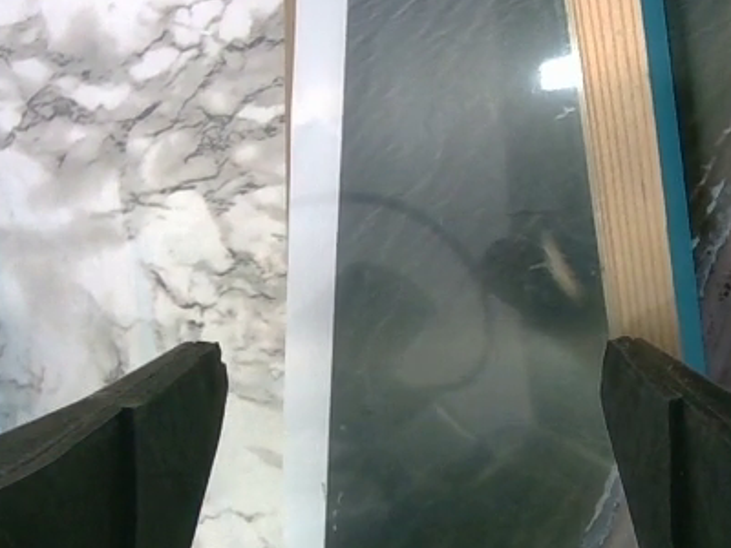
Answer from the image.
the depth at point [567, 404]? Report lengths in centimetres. 17.4 cm or so.
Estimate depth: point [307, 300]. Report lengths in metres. The depth is 0.222 m.
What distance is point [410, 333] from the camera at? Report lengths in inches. 7.9 in or so.
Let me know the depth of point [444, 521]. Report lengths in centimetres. About 20.5 cm from the camera.
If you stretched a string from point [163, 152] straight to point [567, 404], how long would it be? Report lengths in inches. Approximately 6.2 in.
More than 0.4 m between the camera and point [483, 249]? Nope
